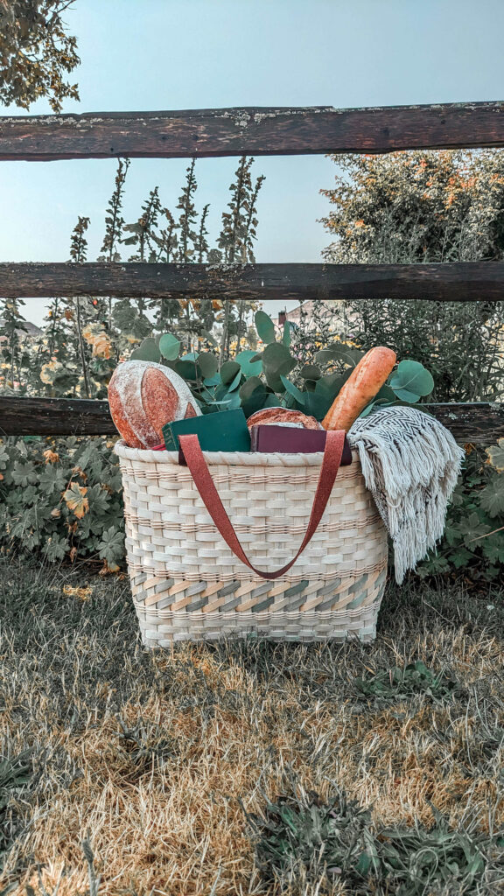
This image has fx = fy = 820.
the woven basket end-to-end length:
0.43 metres
width (the scored bread crust near 147,402):
0.15 metres
the white fringed blanket camera depth:
1.29 metres
